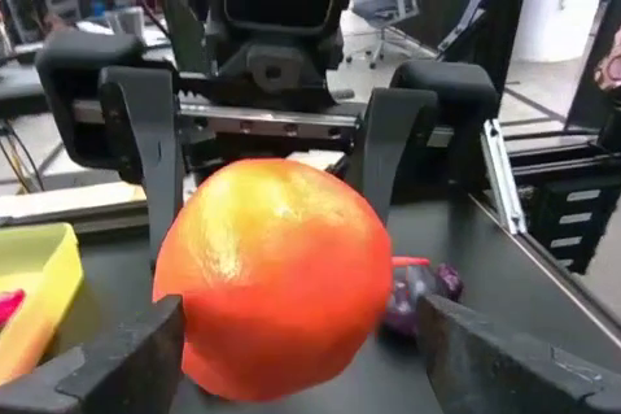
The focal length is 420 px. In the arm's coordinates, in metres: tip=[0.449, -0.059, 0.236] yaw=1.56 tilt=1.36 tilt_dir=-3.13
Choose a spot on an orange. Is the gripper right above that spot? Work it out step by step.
Orange: pixel (274, 275)
Going straight down, the gripper lands at: (303, 310)
Gap right in the image ≈ -0.007 m
Gap up in the image ≈ 0.000 m
Image right, in the arm's axes = (cos(yaw), sin(yaw)) = (cos(1.56), sin(1.56)) = (0.011, 1.000)
Image up, in the arm's axes = (-sin(yaw), cos(yaw)) = (-1.000, 0.011)
Move = gap right × image right + gap up × image up = -0.007 × (0.011, 1.000) + 0.000 × (-1.000, 0.011) = (0.000, -0.007) m
Goal = tip + move = (0.449, -0.059) + (0.000, -0.007) = (0.449, -0.066) m
Distance to move = √(0.000² + (-0.007)²) = 0.007 m
Lined up (within 0.02 m)? 0.007 < 0.02, so yes
